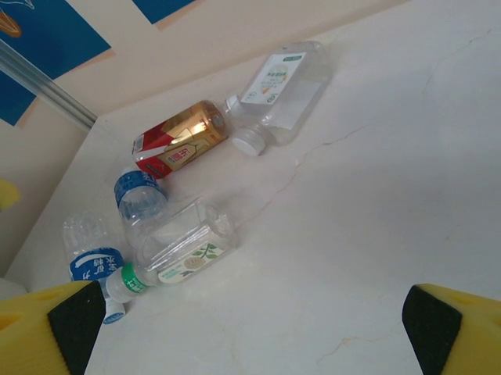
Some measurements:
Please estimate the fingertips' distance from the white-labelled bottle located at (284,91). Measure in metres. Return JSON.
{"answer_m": 0.321}

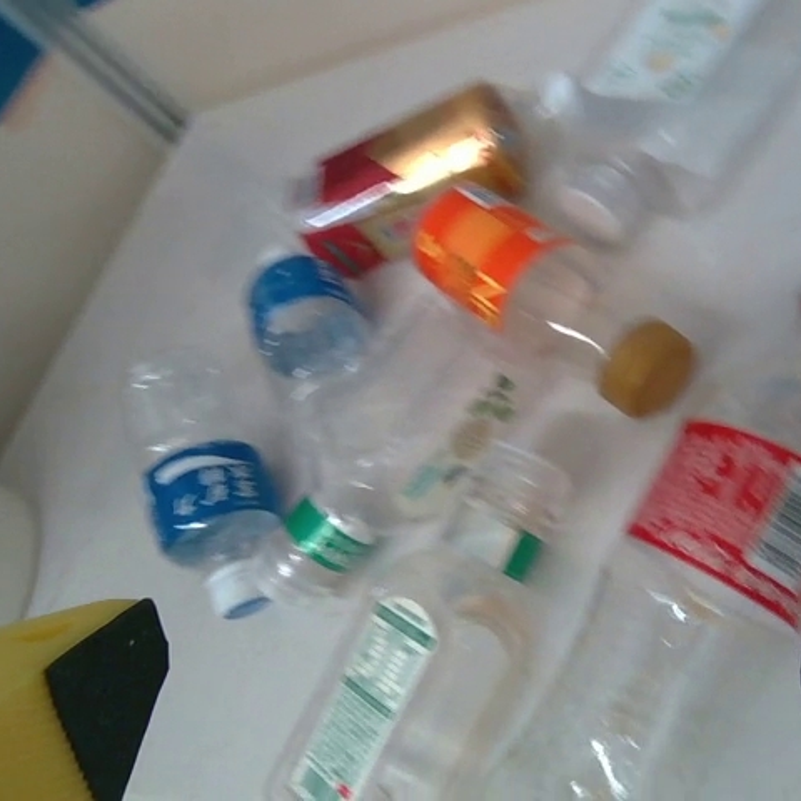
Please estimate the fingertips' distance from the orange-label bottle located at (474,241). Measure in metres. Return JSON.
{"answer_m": 0.239}

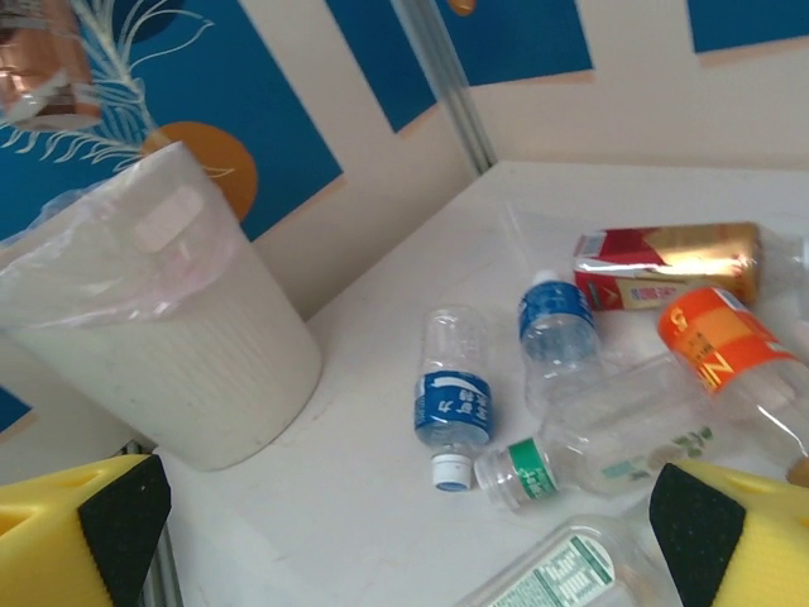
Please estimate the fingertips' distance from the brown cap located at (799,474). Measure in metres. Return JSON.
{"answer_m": 0.279}

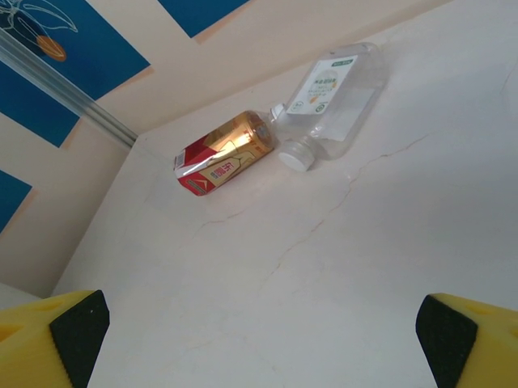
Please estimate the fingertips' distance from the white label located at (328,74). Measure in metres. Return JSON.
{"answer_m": 0.345}

